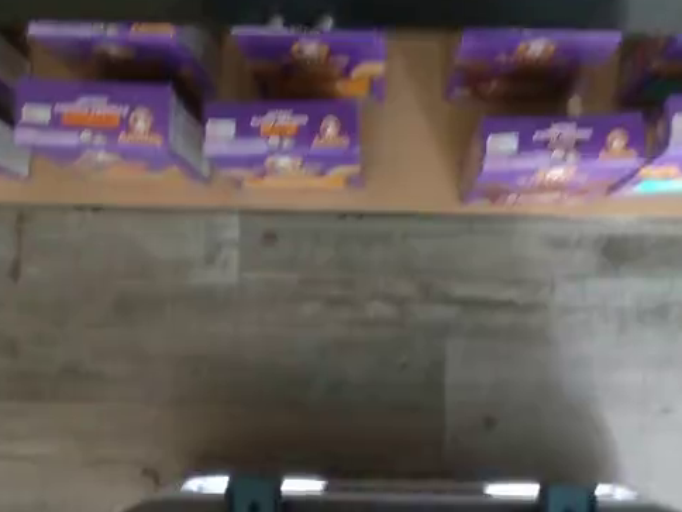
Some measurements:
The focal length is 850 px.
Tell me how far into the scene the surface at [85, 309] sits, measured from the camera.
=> 100.9 centimetres, roughly.
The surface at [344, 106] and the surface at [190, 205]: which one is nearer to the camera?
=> It looks like the surface at [344, 106] is nearer.
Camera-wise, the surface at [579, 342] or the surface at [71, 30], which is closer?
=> It looks like the surface at [71, 30] is nearer.
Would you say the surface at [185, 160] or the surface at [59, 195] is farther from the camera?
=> It would be the surface at [59, 195].
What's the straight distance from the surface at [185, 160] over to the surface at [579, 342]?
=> It comes to 48.6 centimetres.
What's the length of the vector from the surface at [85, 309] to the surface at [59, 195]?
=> Just about 14.2 centimetres.
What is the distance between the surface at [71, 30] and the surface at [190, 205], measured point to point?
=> They're about 24.8 centimetres apart.
